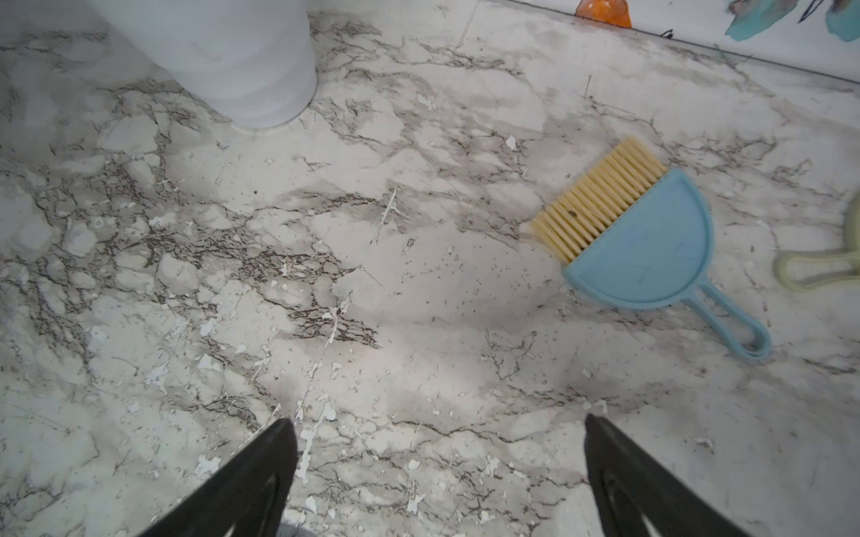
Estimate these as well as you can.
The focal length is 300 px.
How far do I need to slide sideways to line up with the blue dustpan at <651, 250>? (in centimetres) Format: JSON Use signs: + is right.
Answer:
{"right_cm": 15.5}
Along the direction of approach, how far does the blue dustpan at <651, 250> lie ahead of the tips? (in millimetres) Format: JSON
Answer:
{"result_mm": 136}
